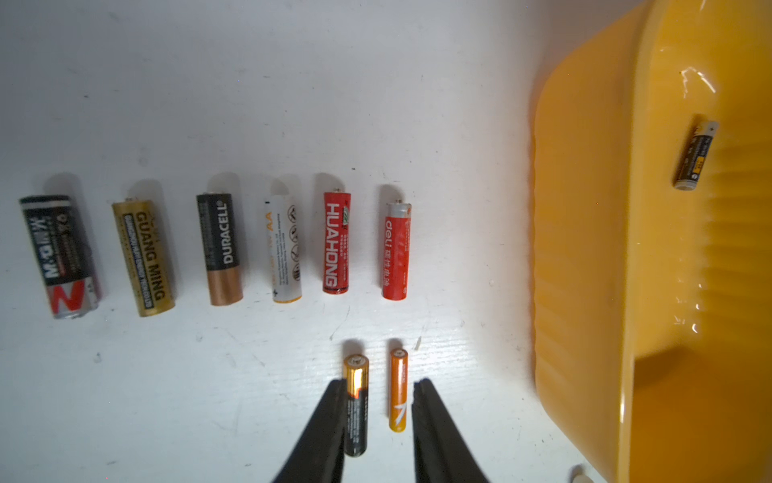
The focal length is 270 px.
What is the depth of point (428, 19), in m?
0.139
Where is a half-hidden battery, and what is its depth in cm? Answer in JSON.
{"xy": [143, 252], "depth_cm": 11.5}
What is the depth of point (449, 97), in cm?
14.6
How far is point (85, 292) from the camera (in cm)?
11.5
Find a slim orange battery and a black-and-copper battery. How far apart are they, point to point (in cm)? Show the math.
Slim orange battery: at (398, 391), depth ≈ 15.1 cm
Black-and-copper battery: at (355, 364), depth ≈ 14.3 cm
Offset across the image ≈ 2.9 cm
Depth offset = 15.1 - 14.3 = 0.8 cm
Total distance = √(offset across the image² + depth offset²) = √(2.9² + 0.8²) = 3.0 cm
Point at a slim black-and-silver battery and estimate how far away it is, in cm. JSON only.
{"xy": [687, 178], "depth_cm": 17.5}
